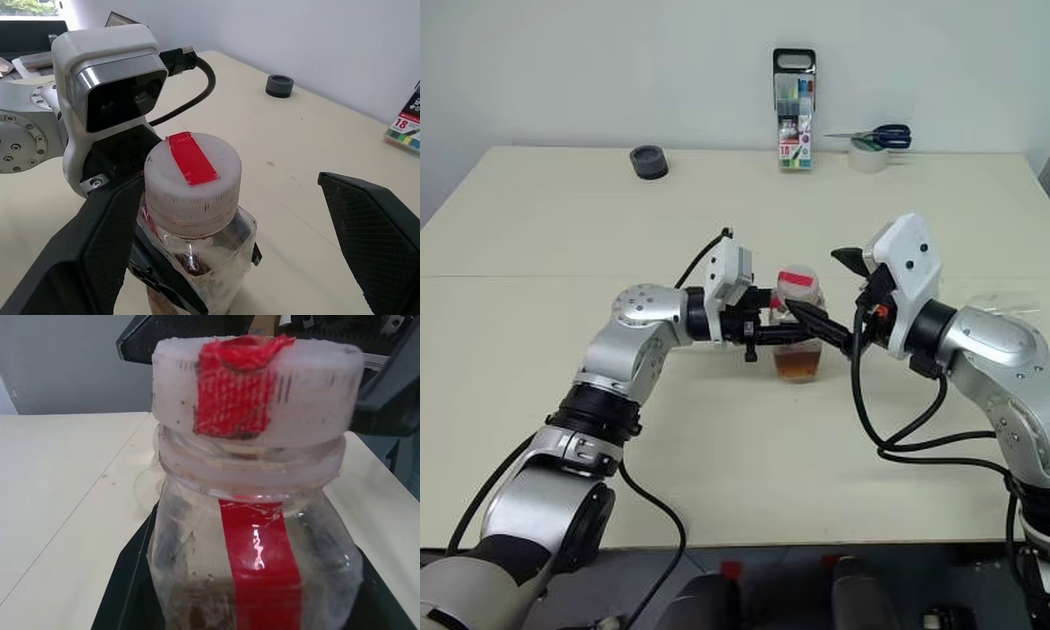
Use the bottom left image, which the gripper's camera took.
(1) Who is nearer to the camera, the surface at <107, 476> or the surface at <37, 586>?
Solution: surface at <37, 586>
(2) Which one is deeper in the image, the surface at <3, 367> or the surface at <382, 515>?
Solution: surface at <3, 367>
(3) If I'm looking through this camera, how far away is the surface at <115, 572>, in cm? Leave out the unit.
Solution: 6.4
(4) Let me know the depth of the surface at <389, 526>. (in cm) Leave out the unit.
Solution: 25.5
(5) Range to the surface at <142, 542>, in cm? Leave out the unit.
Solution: 7.0
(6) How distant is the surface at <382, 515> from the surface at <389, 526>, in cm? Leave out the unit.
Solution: 1.6
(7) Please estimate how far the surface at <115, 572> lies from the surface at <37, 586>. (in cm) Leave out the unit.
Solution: 22.0
